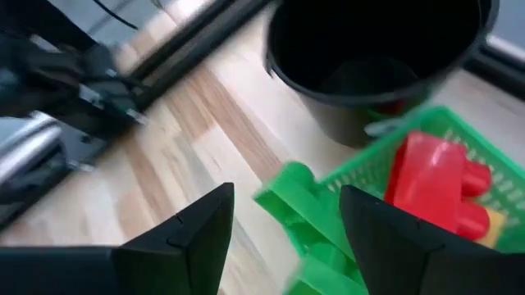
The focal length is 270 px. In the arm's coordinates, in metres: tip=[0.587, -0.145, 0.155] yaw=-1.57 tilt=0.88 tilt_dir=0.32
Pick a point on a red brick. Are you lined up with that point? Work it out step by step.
Red brick: pixel (431, 182)
Spot straight below the gripper: (320, 225)
Gap right in the image ≈ 0.071 m
Gap up in the image ≈ 0.025 m
Image right, in the arm's axes = (cos(yaw), sin(yaw)) = (cos(-1.57), sin(-1.57)) = (0.001, -1.000)
Image up, in the arm's axes = (-sin(yaw), cos(yaw)) = (1.000, 0.001)
Move = gap right * image right + gap up * image up = 0.071 * (0.001, -1.000) + 0.025 * (1.000, 0.001) = (0.025, -0.071) m
New position = tip + move = (0.587, -0.145) + (0.025, -0.071) = (0.612, -0.216) m
Distance to move = sqrt(0.025^2 + (-0.071)^2) = 0.075 m
Lined up (within 0.02 m)? 0.075 >= 0.02, so no
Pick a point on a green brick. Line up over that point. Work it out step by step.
Green brick: pixel (305, 215)
Spot straight below the gripper: (320, 225)
Gap right in the image ≈ -0.009 m
Gap up in the image ≈ 0.007 m
Image right, in the arm's axes = (cos(yaw), sin(yaw)) = (cos(-1.57), sin(-1.57)) = (0.001, -1.000)
Image up, in the arm's axes = (-sin(yaw), cos(yaw)) = (1.000, 0.001)
Move = gap right * image right + gap up * image up = -0.009 * (0.001, -1.000) + 0.007 * (1.000, 0.001) = (0.007, 0.009) m
New position = tip + move = (0.587, -0.145) + (0.007, 0.009) = (0.594, -0.136) m
Distance to move = sqrt(0.007^2 + 0.009^2) = 0.011 m
Lined up before the move (within 0.02 m)? 0.011 < 0.02, so yes
